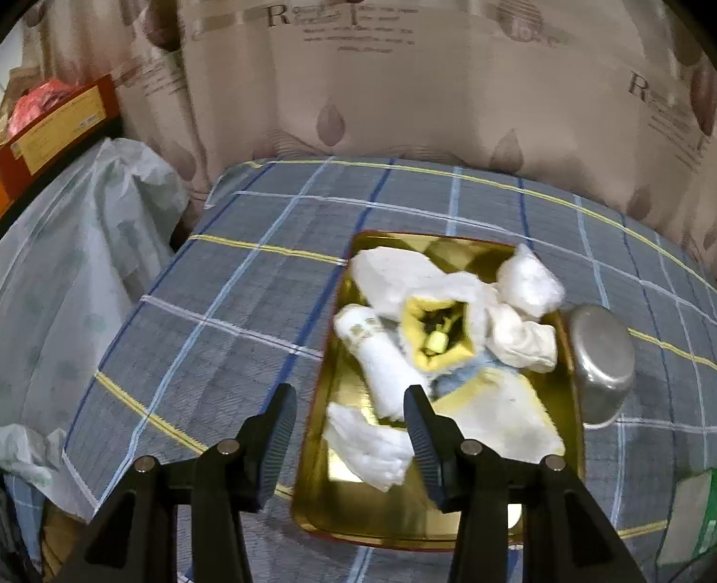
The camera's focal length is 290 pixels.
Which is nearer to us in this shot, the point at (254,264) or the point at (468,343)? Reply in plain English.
Of the two, the point at (254,264) and the point at (468,343), the one nearest the camera is the point at (468,343).

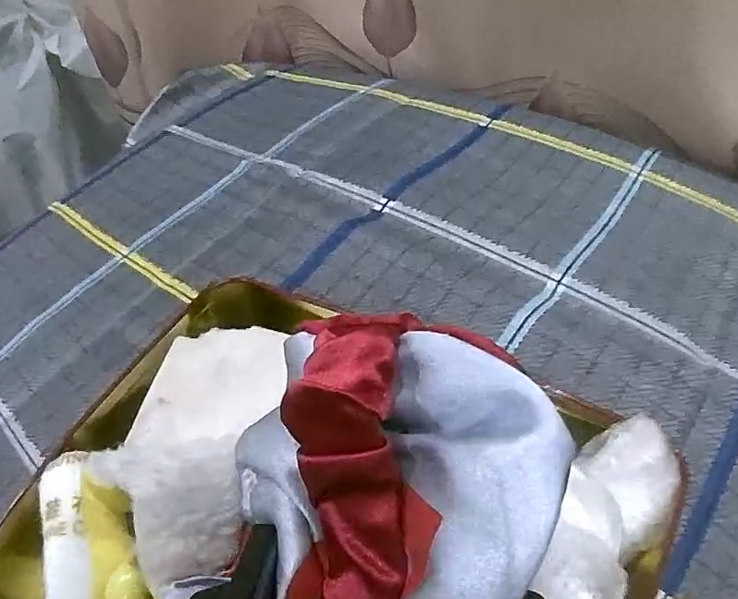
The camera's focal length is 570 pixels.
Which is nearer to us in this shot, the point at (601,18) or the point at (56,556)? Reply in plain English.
Of the two, the point at (601,18) and the point at (56,556), the one nearest the camera is the point at (56,556).

